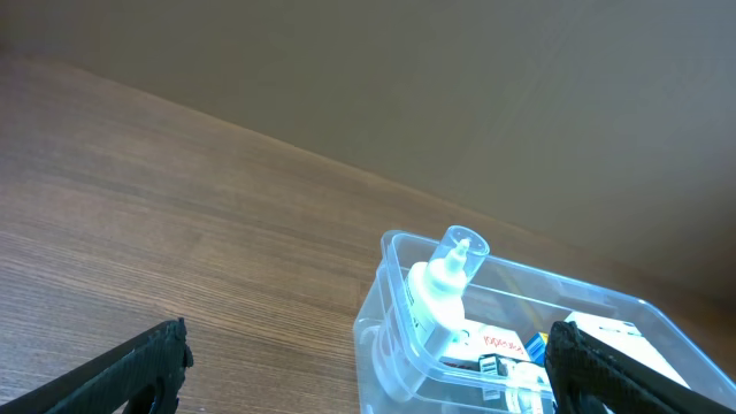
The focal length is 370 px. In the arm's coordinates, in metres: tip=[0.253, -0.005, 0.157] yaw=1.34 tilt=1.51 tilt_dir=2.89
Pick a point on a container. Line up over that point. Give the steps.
Container: at (523, 332)
Spot straight below the gripper: below the picture
Gap right in the picture ≈ 0.239 m
Gap up in the picture ≈ 0.206 m
Picture right, in the arm's axes = (cos(yaw), sin(yaw)) = (cos(1.34), sin(1.34)) = (0.229, 0.973)
Picture up, in the arm's axes = (-sin(yaw), cos(yaw)) = (-0.973, 0.229)
Move = gap right · picture right + gap up · picture up = 0.239 · (0.229, 0.973) + 0.206 · (-0.973, 0.229) = (-0.146, 0.280) m
Goal = tip + move = (0.253, -0.005) + (-0.146, 0.280) = (0.107, 0.275) m
Distance to move = √((-0.146)² + 0.280²) = 0.316 m
Lined up already (within 0.02 m)? 0.316 ≥ 0.02, so no
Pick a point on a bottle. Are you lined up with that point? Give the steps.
Bottle: at (443, 292)
Spot straight below the gripper: below the picture
Gap right in the picture ≈ 0.081 m
Gap up in the picture ≈ 0.117 m
Picture right, in the arm's axes = (cos(yaw), sin(yaw)) = (cos(1.34), sin(1.34)) = (0.229, 0.973)
Picture up, in the arm's axes = (-sin(yaw), cos(yaw)) = (-0.973, 0.229)
Move = gap right · picture right + gap up · picture up = 0.081 · (0.229, 0.973) + 0.117 · (-0.973, 0.229) = (-0.095, 0.106) m
Goal = tip + move = (0.253, -0.005) + (-0.095, 0.106) = (0.158, 0.101) m
Distance to move = √((-0.095)² + 0.106²) = 0.142 m
Lined up (within 0.02 m)? 0.142 ≥ 0.02, so no
